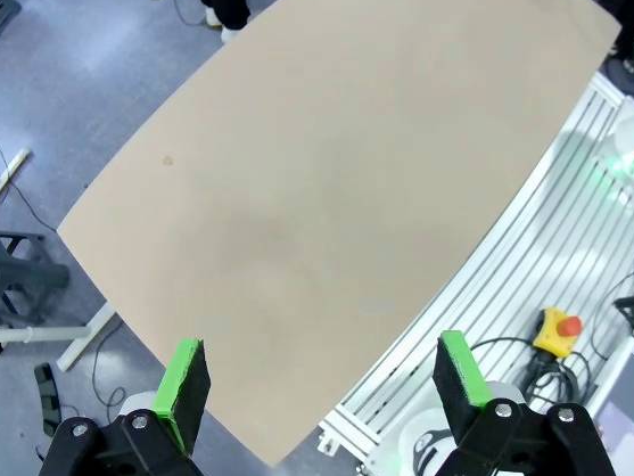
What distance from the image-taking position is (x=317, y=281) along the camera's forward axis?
65.2 centimetres

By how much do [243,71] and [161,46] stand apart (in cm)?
138.5

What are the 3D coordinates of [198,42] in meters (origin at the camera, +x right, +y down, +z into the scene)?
(-0.569, -0.932, 1.774)

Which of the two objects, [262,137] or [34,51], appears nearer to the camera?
[262,137]

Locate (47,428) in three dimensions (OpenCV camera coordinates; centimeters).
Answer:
(-125.5, 89.1, 148.7)

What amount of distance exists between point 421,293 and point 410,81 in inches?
14.84

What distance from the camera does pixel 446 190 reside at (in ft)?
2.167

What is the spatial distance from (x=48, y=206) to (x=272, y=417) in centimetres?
168.1

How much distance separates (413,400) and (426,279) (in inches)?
10.47

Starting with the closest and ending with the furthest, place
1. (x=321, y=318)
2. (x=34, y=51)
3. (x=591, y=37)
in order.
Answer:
(x=321, y=318) < (x=591, y=37) < (x=34, y=51)

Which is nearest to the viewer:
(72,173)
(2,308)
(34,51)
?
(2,308)

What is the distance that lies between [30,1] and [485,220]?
119.86 inches

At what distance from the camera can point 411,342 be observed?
758 millimetres

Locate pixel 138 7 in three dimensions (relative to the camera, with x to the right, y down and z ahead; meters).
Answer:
(-0.976, -1.248, 1.857)

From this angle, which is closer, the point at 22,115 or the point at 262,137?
the point at 262,137

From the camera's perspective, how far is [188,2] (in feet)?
5.998

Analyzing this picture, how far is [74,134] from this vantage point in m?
1.744

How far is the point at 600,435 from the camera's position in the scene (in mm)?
628

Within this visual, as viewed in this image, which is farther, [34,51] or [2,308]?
[34,51]

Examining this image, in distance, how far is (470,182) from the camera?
0.660 metres

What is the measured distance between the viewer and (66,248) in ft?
5.414

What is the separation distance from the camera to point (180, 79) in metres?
1.744

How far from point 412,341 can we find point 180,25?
185.0cm
